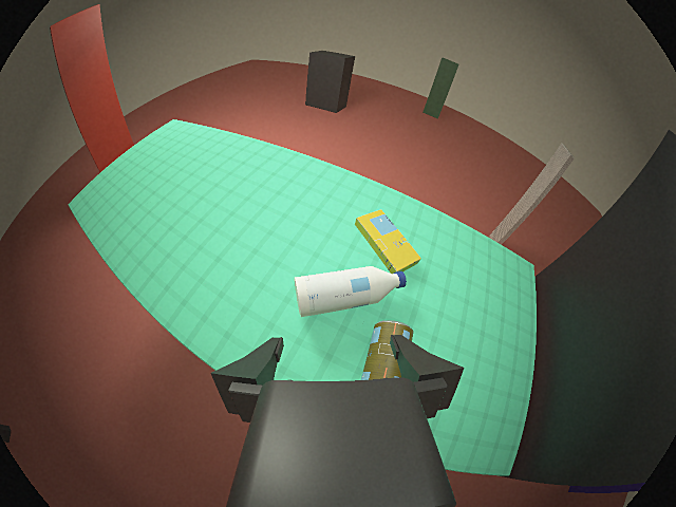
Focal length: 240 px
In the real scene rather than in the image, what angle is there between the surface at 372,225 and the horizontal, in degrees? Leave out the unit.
0
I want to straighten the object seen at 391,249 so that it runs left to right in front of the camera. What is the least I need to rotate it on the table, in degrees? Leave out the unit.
60
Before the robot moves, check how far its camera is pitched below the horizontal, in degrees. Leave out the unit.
56
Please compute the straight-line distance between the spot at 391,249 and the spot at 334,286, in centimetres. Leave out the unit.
17
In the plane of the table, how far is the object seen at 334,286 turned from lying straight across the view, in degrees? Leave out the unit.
14
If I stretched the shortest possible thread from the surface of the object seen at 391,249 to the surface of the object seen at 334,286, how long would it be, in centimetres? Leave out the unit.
1
